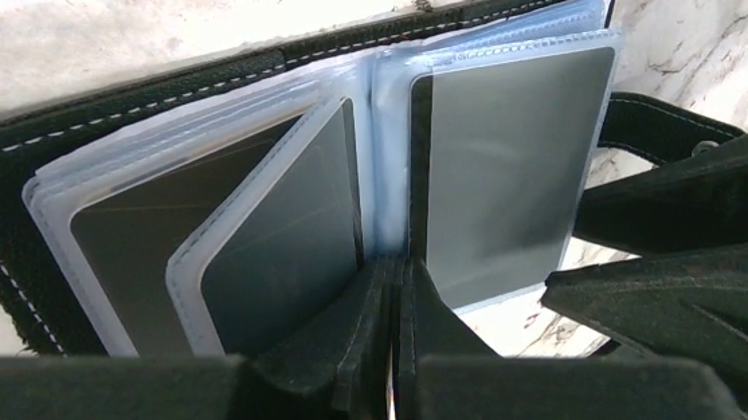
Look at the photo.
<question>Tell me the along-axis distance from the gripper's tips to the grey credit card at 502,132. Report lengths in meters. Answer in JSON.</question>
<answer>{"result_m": 0.019}</answer>
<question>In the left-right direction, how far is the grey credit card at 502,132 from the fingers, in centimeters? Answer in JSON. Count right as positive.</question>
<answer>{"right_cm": 2.8}</answer>
